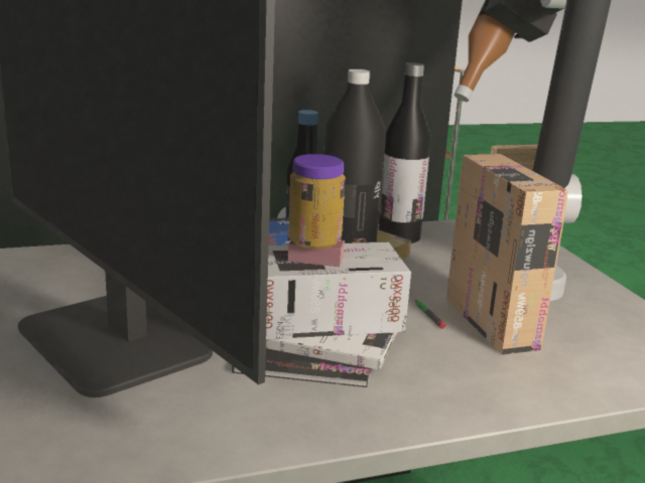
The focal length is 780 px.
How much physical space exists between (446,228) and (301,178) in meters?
0.565

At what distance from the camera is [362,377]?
91.1 centimetres

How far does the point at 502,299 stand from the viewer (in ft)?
3.228

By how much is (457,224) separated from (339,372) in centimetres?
30.1

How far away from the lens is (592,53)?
1005 millimetres

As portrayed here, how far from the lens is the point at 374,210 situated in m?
1.157

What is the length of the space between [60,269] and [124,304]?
277 millimetres

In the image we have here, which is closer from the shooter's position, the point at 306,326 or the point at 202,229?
the point at 202,229

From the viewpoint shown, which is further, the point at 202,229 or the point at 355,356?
the point at 355,356

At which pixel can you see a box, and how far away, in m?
[505,251], 0.969 m

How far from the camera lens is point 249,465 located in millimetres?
767

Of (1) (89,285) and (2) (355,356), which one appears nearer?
(2) (355,356)

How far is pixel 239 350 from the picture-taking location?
74.0 cm

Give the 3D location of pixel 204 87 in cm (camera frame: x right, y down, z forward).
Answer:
(-10.5, -13.7, 69.5)

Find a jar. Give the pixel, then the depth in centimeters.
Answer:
(316, 201), 92.3 centimeters

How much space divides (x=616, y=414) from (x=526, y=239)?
0.225 m

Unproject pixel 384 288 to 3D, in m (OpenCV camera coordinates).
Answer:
(0.077, 0.058, 0.964)

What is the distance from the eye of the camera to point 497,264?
0.991 metres

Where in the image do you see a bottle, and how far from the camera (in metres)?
(483, 51), 1.391 metres

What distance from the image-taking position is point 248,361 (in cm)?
73.1
